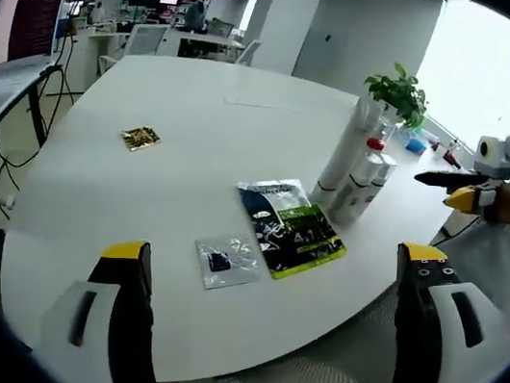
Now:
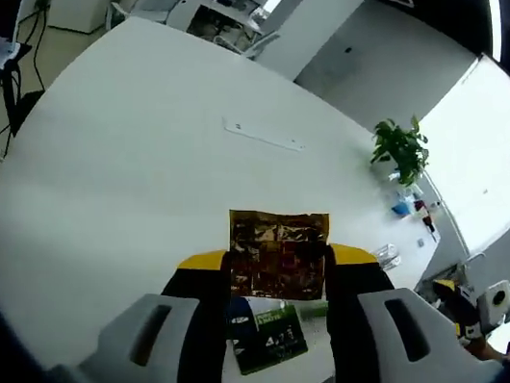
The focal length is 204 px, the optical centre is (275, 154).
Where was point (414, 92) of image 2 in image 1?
[400, 54]
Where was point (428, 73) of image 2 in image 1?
[406, 31]
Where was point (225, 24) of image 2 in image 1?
[209, 51]
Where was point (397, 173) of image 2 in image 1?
[403, 121]
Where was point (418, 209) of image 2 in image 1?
[435, 149]
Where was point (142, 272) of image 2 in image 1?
[177, 193]
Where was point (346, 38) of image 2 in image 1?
[322, 27]
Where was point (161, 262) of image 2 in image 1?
[193, 184]
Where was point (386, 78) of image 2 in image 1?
[370, 50]
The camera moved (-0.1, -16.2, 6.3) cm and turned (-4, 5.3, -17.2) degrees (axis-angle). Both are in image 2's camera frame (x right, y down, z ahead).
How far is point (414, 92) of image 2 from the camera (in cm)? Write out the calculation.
Match in image 1: (400, 54)
Lens distortion: too large to triangulate
Depth: about 218.5 cm
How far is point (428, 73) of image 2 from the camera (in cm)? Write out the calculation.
Match in image 1: (406, 31)
Lens distortion: too large to triangulate
Depth: about 201.7 cm
